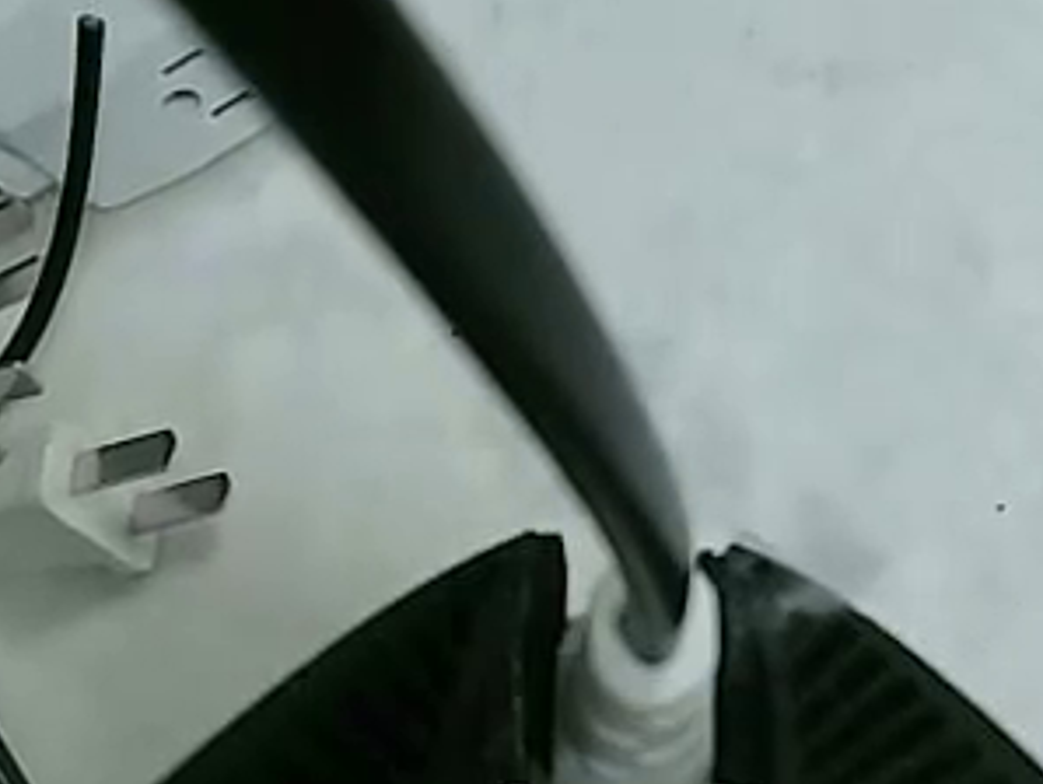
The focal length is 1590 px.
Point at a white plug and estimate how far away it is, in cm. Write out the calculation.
Location: (614, 775)
Endpoints: (556, 751), (713, 753)
Size in pixels = √((713 - 556)² + (753 - 751)²) = 157 px
Physical size ≈ 1.2 cm
Depth = focal length × physical size / size in pixels = 1590 × 1.2 / 157 = 12.2 cm
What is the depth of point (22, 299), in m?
0.25
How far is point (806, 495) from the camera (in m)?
0.21
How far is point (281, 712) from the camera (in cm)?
11.2
